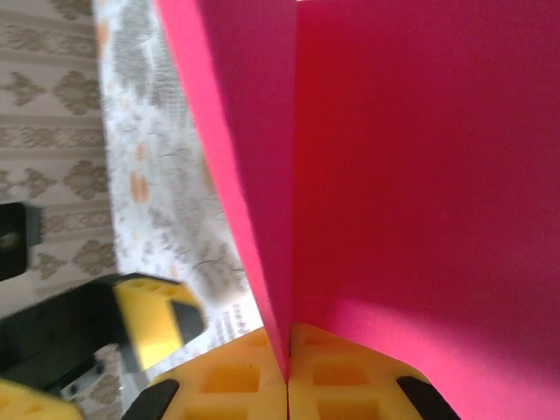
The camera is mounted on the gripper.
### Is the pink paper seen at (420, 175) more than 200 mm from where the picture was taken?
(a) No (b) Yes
(a) No

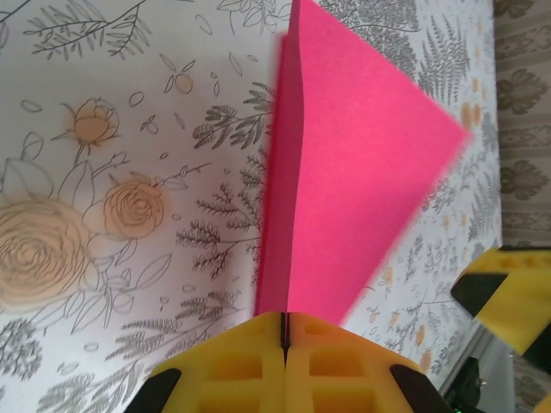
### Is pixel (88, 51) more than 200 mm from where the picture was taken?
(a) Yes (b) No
(b) No

